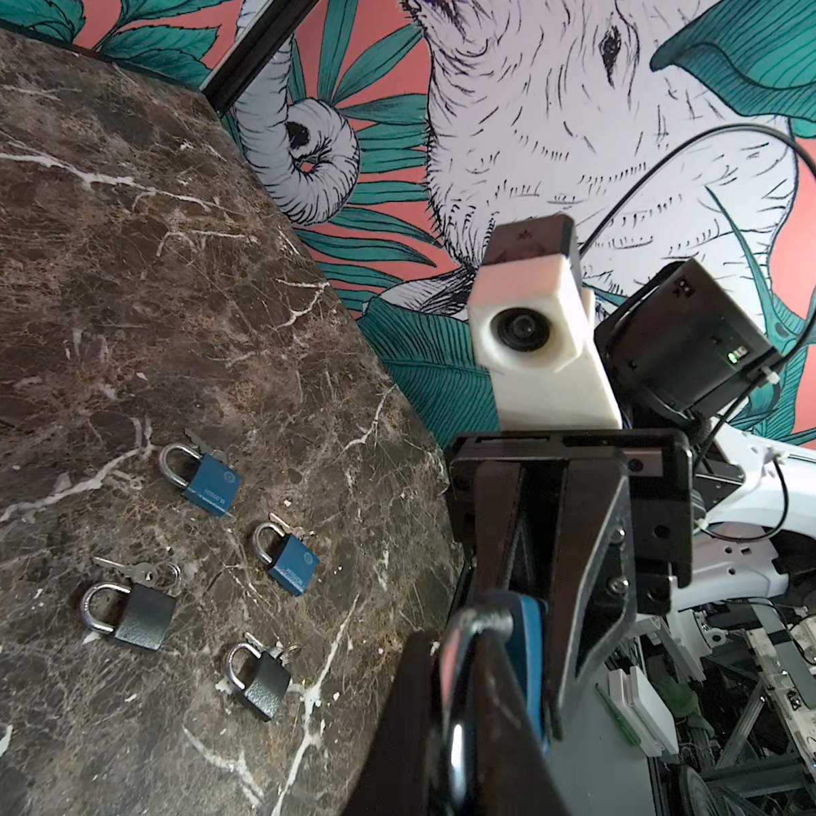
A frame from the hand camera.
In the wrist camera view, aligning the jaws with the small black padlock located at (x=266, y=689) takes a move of 0.127 metres to the left and 0.232 metres down.
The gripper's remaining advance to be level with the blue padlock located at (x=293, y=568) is 0.223 metres.
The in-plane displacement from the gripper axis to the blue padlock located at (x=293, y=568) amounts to 0.128 metres to the left and 0.208 metres down.
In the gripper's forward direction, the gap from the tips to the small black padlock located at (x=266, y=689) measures 0.142 metres.
